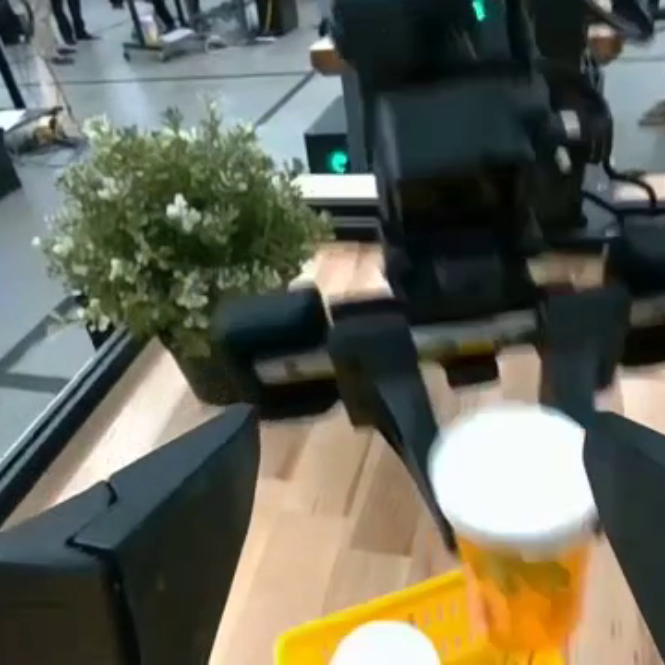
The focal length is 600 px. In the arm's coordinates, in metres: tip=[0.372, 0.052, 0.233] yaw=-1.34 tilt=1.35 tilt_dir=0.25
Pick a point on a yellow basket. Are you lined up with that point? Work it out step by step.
Yellow basket: pixel (429, 606)
Spot straight below the gripper: below the image
Offset right in the image ≈ -0.005 m
Offset up in the image ≈ 0.081 m
Image right, in the arm's axes = (cos(yaw), sin(yaw)) = (cos(-1.34), sin(-1.34)) = (0.229, -0.973)
Image up, in the arm's axes = (-sin(yaw), cos(yaw)) = (0.973, 0.229)
Move = offset right × image right + offset up × image up = -0.005 × (0.229, -0.973) + 0.081 × (0.973, 0.229) = (0.078, 0.023) m
Target = tip + move = (0.372, 0.052) + (0.078, 0.023) = (0.450, 0.075) m
Distance to move = √(0.078² + 0.023²) = 0.081 m
Lined up (within 0.02 m)? 0.081 ≥ 0.02, so no
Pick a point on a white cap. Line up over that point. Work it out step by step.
White cap: pixel (514, 497)
Spot straight below the gripper: below the image
Offset right in the image ≈ 0.019 m
Offset up in the image ≈ 0.020 m
Image right, in the arm's axes = (cos(yaw), sin(yaw)) = (cos(-1.34), sin(-1.34)) = (0.229, -0.973)
Image up, in the arm's axes = (-sin(yaw), cos(yaw)) = (0.973, 0.229)
Move = offset right × image right + offset up × image up = 0.019 × (0.229, -0.973) + 0.020 × (0.973, 0.229) = (0.024, -0.014) m
Target = tip + move = (0.372, 0.052) + (0.024, -0.014) = (0.396, 0.038) m
Distance to move = √(0.024² + (-0.014)²) = 0.028 m
Lined up before moving (within 0.02 m)? 0.028 ≥ 0.02, so no
